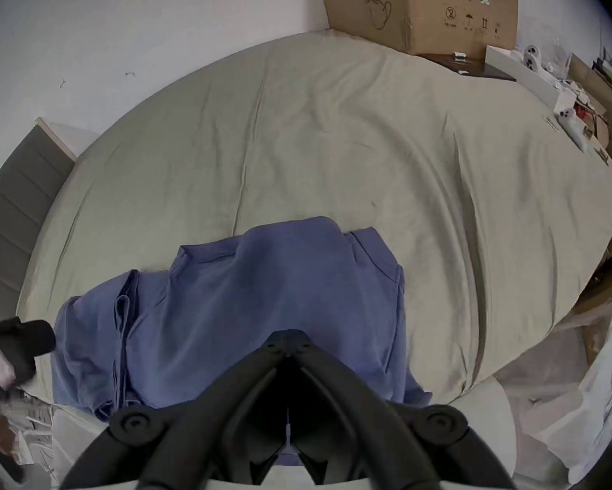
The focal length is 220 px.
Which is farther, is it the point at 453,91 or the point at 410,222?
the point at 453,91

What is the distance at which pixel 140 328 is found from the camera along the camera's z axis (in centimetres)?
16.8

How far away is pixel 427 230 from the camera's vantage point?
0.571 ft

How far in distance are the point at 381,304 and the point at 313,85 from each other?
0.383 metres

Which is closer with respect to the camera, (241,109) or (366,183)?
(366,183)

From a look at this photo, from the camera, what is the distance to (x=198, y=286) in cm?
17.8

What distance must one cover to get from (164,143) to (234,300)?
0.386 metres

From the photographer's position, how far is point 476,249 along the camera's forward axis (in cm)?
15.5

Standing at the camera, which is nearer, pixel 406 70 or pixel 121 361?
pixel 121 361

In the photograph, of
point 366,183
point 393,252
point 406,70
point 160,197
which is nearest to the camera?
point 393,252

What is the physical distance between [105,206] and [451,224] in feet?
1.770

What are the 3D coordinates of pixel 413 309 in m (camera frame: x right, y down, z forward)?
(0.081, 0.047, 0.149)

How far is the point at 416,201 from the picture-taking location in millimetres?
188

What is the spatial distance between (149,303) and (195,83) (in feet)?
2.379

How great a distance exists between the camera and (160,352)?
14.9 cm

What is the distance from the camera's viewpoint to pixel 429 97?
26.9cm

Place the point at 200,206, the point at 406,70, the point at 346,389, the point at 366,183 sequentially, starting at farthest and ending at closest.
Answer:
the point at 406,70 > the point at 200,206 > the point at 366,183 > the point at 346,389

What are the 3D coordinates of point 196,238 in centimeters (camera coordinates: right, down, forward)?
(-11.6, -0.6, 21.6)

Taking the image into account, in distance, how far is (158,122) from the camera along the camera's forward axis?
439mm

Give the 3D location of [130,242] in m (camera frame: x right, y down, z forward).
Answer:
(-0.239, -0.002, 0.239)

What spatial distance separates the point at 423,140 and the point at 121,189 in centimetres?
50.3

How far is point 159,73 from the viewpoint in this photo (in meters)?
0.638

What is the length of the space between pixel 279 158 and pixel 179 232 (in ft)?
0.480
